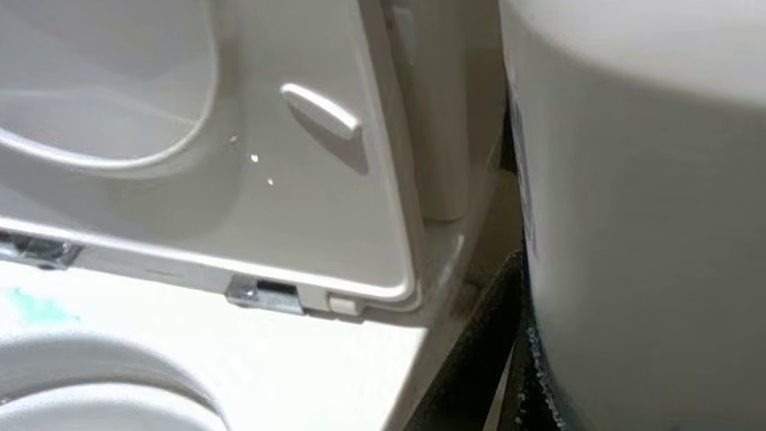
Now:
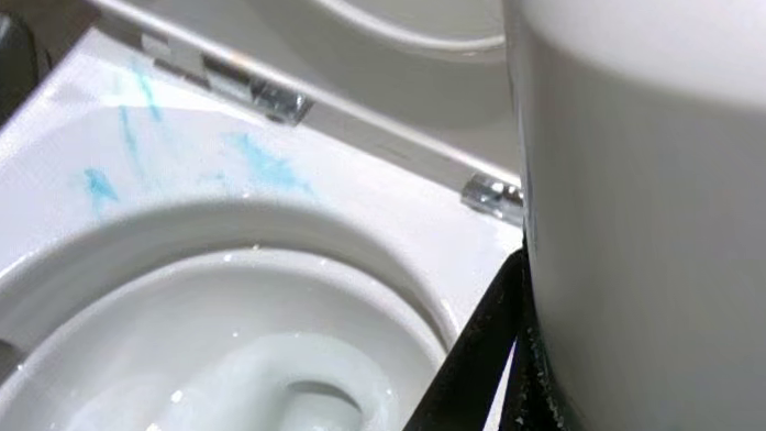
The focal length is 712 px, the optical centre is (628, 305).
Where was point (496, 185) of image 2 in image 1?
[253, 280]
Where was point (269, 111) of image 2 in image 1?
[38, 261]
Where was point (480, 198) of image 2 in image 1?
[244, 294]
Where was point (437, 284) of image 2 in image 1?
[210, 379]
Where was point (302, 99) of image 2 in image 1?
[69, 245]
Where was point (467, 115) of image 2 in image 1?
[195, 222]
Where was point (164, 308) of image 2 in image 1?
out of view
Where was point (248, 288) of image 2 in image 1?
[57, 429]
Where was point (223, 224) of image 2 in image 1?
[9, 371]
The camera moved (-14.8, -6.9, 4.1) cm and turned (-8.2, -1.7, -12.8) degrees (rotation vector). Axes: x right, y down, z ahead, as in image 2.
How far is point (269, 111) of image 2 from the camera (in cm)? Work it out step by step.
In image 1: (38, 261)
Lens distortion: small
Corrected for the turn = (38, 261) rotated by (8.2, 1.7, 12.8) degrees = (90, 30)
Parallax in x = 90 − 269 = -179 px
Pixels from centre = 90 − 628 = -538 px
Depth = (focal length × move right − pixels from centre × move ahead) ÷ parallax = (712 × (-14.8) − (-538) × 4.1) ÷ (-179) = (-10537.6 − (-2205.8)) ÷ (-179) = -8331.8 ÷ (-179) = 46.5 cm
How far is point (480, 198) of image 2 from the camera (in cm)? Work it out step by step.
In image 1: (244, 294)
Lens distortion: small
Corrected for the turn = (244, 294) rotated by (8.2, 1.7, 12.8) degrees = (286, 109)
Parallax in x = 286 − 480 = -194 px
Pixels from centre = 286 − 628 = -342 px
Depth = (focal length × move right − pixels from centre × move ahead) ÷ parallax = (712 × (-14.8) − (-342) × 4.1) ÷ (-194) = (-10537.6 − (-1402.2)) ÷ (-194) = -9135.4 ÷ (-194) = 47.1 cm
